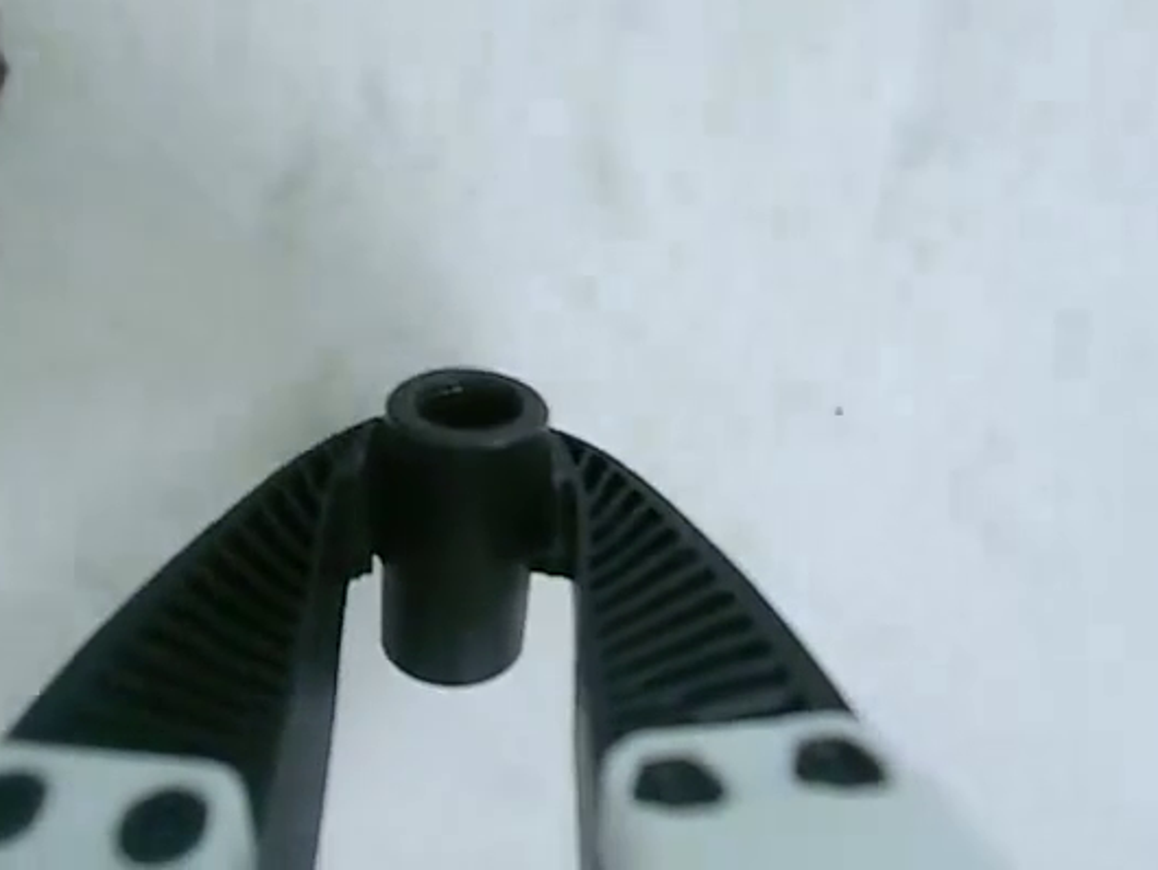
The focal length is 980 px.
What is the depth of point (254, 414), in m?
0.148
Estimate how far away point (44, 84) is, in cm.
13.7
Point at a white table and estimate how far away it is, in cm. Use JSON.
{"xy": [844, 149], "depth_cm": 15.7}
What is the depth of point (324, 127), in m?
0.144
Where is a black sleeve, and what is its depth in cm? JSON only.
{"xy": [455, 575], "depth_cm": 12.0}
